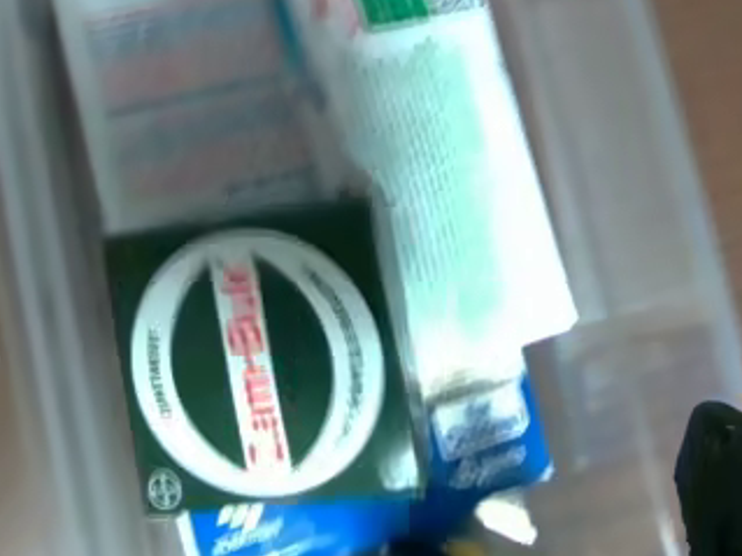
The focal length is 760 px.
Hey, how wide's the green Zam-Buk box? 5.9 cm.
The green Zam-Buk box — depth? 16.2 cm.
